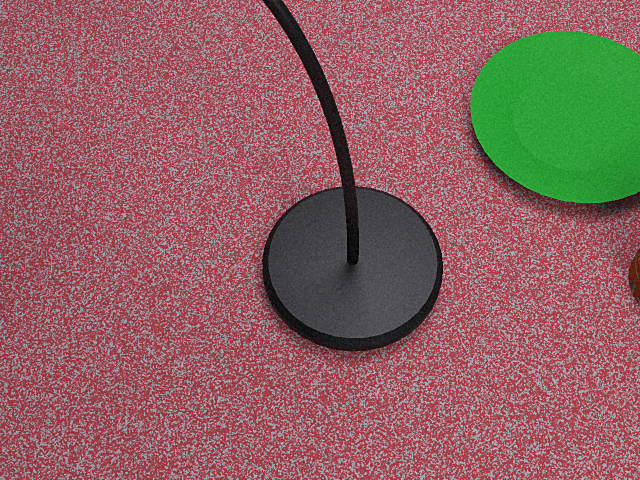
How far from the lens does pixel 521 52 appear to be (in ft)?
2.88

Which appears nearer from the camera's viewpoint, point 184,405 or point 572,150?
point 184,405

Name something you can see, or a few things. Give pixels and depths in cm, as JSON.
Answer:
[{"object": "plate", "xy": [562, 115], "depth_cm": 85.9}]

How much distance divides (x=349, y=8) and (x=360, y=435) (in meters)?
0.40

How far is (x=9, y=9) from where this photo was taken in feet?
3.01

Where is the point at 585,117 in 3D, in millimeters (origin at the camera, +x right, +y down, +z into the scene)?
(223, -103, 859)

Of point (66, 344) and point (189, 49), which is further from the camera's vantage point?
point (189, 49)

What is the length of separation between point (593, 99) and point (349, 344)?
0.31 meters

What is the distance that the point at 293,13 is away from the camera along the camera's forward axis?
917mm

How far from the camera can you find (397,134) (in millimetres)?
855

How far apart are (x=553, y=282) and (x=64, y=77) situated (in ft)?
1.46

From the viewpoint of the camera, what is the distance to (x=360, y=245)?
0.78 meters

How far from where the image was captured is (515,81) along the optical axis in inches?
34.27

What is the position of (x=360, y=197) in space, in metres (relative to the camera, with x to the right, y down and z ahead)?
(0.032, -0.033, 0.804)

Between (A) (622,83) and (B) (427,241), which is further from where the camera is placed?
(A) (622,83)

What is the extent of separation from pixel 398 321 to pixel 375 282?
0.117 ft

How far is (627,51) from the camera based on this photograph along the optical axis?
0.88 m

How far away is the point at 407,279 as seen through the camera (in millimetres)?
770
